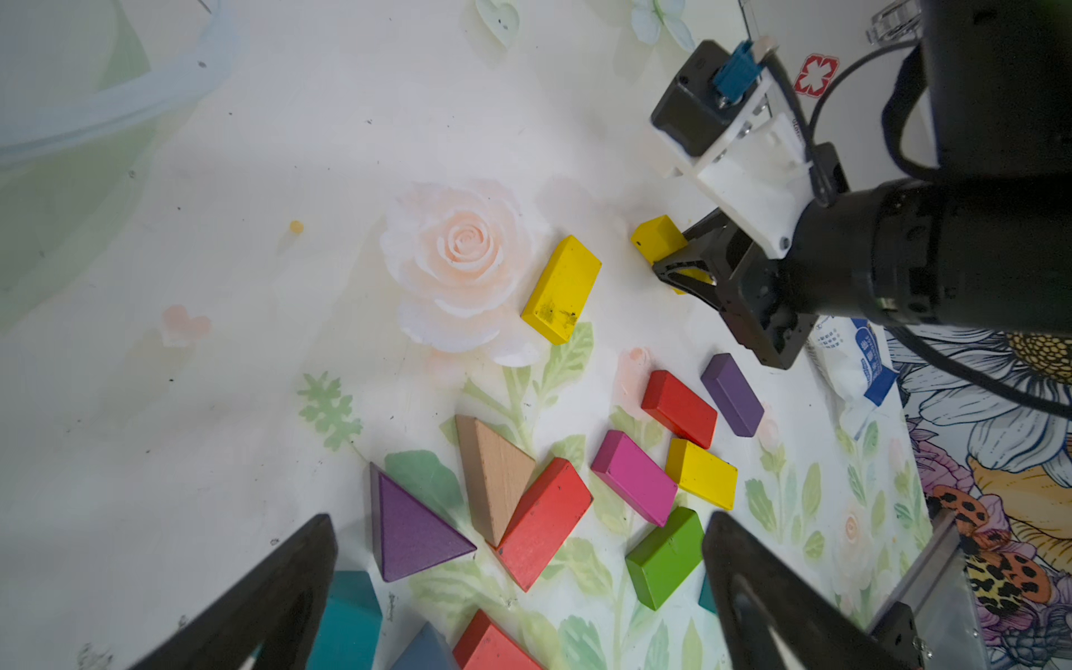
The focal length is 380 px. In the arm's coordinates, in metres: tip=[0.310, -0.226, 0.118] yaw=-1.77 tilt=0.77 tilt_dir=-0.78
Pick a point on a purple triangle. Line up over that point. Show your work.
Purple triangle: pixel (412, 533)
Going straight down, the gripper lands at: (422, 462)
Offset right in the picture ~ -0.011 m
Offset up in the picture ~ -0.022 m
Picture right, in the arm's axes = (cos(yaw), sin(yaw)) = (cos(-1.77), sin(-1.77)) = (-0.198, -0.980)
Picture up, in the arm's axes = (-sin(yaw), cos(yaw)) = (0.980, -0.198)
Move = offset right * picture right + offset up * picture up = -0.011 * (-0.198, -0.980) + (-0.022) * (0.980, -0.198) = (-0.019, 0.015) m
Target = tip + move = (0.310, -0.226) + (-0.019, 0.015) = (0.291, -0.211) m
Length of the move = sqrt((-0.019)**2 + 0.015**2) = 0.024 m
Lined up already (within 0.02 m)? 0.024 >= 0.02, so no
